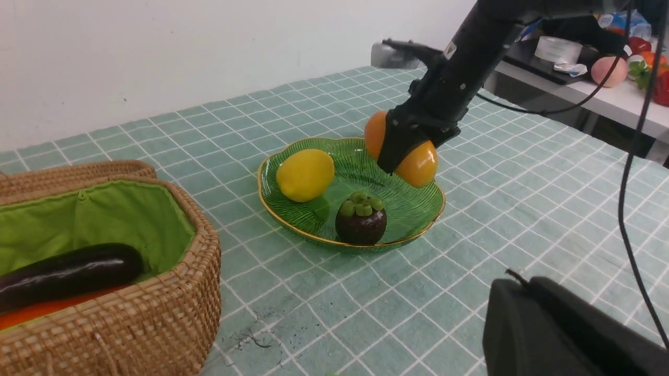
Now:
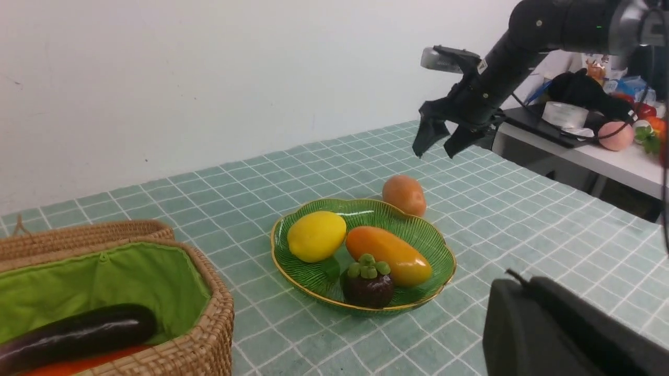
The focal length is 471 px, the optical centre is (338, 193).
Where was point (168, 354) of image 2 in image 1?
[153, 290]
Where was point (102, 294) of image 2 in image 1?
[84, 233]
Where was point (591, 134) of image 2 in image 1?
[585, 70]
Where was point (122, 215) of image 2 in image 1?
[102, 156]
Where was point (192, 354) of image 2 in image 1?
[177, 290]
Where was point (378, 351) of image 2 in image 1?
[367, 286]
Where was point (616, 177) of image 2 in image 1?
[608, 114]
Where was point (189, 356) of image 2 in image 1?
[175, 292]
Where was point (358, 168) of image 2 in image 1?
[346, 107]
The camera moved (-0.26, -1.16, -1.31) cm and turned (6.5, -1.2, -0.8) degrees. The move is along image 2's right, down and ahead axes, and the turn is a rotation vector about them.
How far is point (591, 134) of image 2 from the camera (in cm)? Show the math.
Same point in image 1: (585, 70)
Lens distortion: small
Without the rotation = (585, 70) rotated by (-6.5, 1.2, 0.8) degrees = (593, 128)
Disparity in y = 128 - 134 = -6 px, too small to triangulate
Estimated depth ≈ 110.2 cm
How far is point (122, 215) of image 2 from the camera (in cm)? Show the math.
Same point in image 1: (102, 156)
Lens distortion: small
Without the rotation = (102, 156) rotated by (-6.5, 1.2, 0.8) degrees = (115, 206)
Disparity in y = 206 - 215 = -9 px, too small to triangulate
Estimated depth ≈ 65.4 cm
